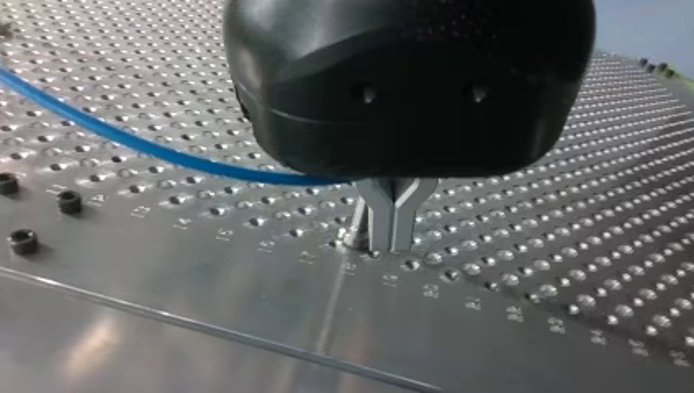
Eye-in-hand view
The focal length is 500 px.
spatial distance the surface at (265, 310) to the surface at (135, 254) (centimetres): 6.2
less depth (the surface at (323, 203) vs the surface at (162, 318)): surface at (162, 318)
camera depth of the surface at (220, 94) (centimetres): 35.3
